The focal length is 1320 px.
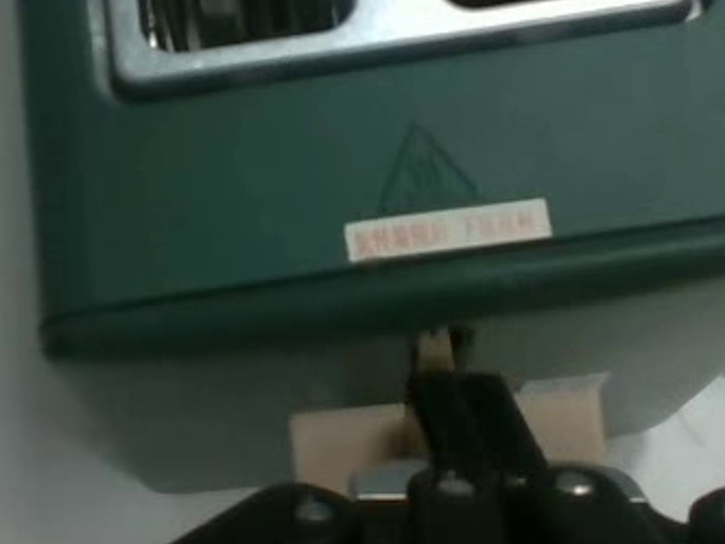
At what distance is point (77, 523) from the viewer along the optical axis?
34.8 cm

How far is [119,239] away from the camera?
20.1 cm

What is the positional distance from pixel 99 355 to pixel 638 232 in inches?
3.32

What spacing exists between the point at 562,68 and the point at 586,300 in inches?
1.45

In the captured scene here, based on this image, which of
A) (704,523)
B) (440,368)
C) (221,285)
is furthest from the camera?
(440,368)

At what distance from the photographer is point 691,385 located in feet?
0.97

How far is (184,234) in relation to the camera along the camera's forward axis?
0.20m

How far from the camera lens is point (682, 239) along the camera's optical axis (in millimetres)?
206

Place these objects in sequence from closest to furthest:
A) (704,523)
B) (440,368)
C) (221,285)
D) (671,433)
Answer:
1. (704,523)
2. (221,285)
3. (440,368)
4. (671,433)

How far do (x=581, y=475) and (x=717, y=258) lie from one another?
0.244 ft

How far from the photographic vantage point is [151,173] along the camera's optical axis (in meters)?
0.20

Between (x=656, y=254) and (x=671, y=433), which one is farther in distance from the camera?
(x=671, y=433)

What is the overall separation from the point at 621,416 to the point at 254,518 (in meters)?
0.20

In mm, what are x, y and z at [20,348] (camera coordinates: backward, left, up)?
(-362, 95, -22)

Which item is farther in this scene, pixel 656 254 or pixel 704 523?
pixel 656 254

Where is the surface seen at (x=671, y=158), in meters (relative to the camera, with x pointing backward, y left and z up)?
(-0.208, -0.047, 0.018)

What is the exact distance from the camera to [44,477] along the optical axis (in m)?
0.35

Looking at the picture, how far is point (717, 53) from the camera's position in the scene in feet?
0.70

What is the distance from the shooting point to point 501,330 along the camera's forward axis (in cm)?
21.7

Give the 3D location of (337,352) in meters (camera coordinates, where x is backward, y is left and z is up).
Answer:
(-0.212, 0.004, -0.013)

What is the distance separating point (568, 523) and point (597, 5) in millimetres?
108

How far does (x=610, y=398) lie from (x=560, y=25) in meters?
0.11

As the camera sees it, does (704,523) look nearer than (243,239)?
Yes
